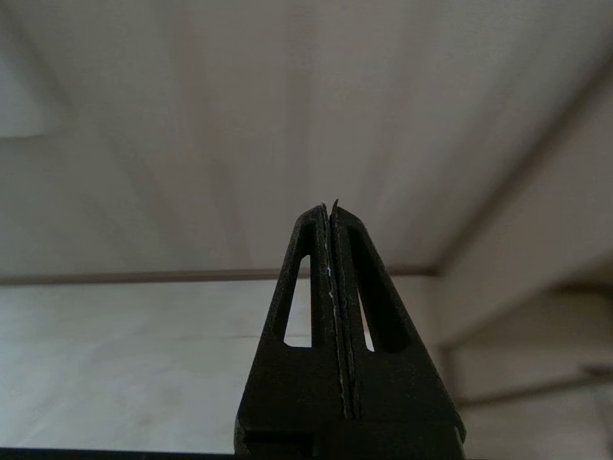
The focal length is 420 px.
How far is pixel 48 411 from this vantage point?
901 mm

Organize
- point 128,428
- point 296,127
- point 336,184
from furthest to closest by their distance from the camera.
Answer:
1. point 128,428
2. point 336,184
3. point 296,127

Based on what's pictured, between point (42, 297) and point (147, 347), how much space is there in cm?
31.0

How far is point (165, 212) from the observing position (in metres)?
0.74

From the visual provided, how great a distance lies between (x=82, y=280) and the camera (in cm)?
100.6

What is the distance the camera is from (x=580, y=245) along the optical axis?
48.4 cm

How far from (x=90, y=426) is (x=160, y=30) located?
858mm

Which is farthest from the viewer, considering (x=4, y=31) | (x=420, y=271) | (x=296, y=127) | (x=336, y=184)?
(x=420, y=271)

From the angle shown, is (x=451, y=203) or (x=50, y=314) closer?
(x=451, y=203)

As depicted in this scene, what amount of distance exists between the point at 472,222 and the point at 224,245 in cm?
49.7

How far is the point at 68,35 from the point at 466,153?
0.53 meters

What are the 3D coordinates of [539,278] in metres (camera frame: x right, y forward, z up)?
(0.312, 0.562, -0.066)

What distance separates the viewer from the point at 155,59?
44.8cm

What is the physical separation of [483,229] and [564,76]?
29.5cm

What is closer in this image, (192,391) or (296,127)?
(296,127)

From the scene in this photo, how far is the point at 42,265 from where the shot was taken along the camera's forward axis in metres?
0.92

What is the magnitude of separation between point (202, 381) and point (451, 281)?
0.59m

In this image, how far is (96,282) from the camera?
101.7 centimetres

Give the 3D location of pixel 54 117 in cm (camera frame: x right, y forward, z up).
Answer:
(-32.0, 51.1, 14.3)

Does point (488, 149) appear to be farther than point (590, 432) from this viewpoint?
No

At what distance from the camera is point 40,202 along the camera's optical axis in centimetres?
68.4

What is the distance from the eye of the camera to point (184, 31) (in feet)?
1.38

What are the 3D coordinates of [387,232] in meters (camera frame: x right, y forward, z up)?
(0.166, 0.862, -0.007)
